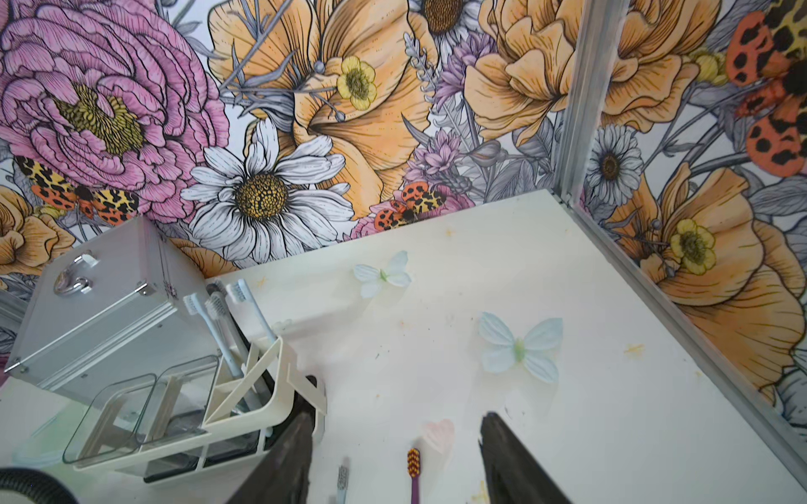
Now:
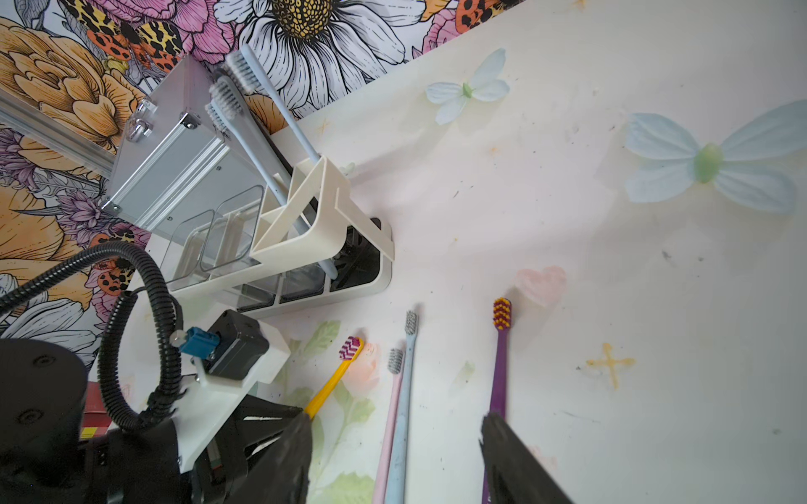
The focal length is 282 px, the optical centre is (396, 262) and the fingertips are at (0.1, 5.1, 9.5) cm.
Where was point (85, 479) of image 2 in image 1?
out of view
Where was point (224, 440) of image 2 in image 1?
out of view
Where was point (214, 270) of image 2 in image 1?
[151, 442]
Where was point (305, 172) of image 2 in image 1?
[262, 349]
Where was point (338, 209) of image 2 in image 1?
[289, 381]
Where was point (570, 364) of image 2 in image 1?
[462, 500]
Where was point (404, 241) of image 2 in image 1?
[336, 396]
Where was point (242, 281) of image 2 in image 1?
[179, 450]
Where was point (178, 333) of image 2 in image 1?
out of view
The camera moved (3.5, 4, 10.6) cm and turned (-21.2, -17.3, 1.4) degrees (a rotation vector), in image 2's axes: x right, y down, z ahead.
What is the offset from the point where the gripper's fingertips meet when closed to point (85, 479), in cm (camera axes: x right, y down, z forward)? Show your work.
Match in image 1: out of view, so can't triangulate
Depth ≈ 15.7 cm
Right of the camera ≈ -17.4 cm
Down from the camera ≈ 11.3 cm
Offset = (right, down, depth) - fingertips = (-17.4, 11.3, 15.7) - (0.1, 5.1, 9.5) = (-17.5, 6.2, 6.2) cm
Is that point where the fingertips would close? no
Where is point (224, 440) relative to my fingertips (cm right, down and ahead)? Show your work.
Match in image 1: out of view, so can't triangulate
Depth ≈ 20.1 cm
Right of the camera ≈ -12.2 cm
Down from the camera ≈ 11.8 cm
Offset = (right, down, depth) - fingertips = (-12.2, 11.8, 20.1) - (0.1, 5.1, 9.5) = (-12.3, 6.7, 10.6) cm
Is that point where the fingertips would close? no
